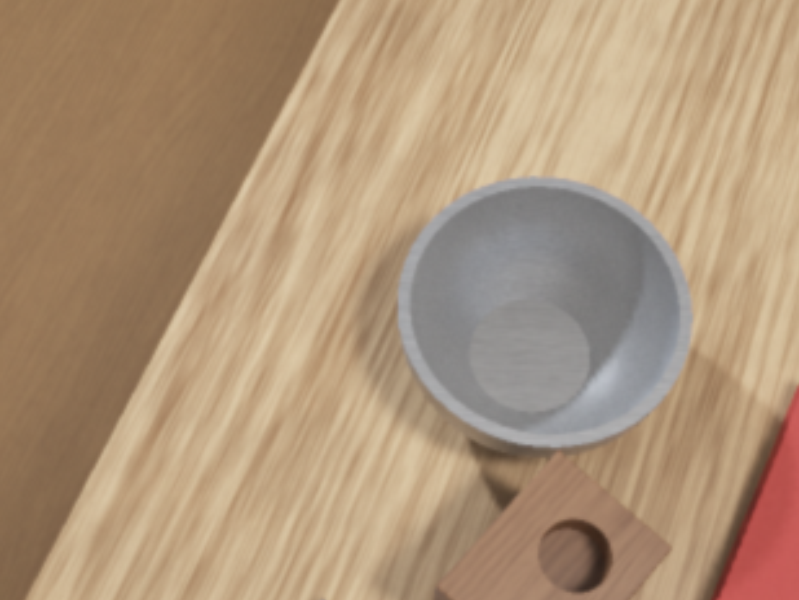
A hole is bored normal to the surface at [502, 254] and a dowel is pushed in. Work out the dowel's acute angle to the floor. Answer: 37°
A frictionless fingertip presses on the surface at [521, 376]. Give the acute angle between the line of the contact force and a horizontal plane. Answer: 90°
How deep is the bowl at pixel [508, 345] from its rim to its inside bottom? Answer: 5.4 cm
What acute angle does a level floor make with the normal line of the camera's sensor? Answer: 66°
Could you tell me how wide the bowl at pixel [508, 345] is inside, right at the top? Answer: 10.6 cm
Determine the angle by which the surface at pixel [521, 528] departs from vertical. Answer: 90°
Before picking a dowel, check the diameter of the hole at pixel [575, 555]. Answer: 2.6 cm
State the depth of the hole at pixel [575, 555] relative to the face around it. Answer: 1.6 cm
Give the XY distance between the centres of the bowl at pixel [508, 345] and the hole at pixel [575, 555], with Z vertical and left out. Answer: 10.2 cm
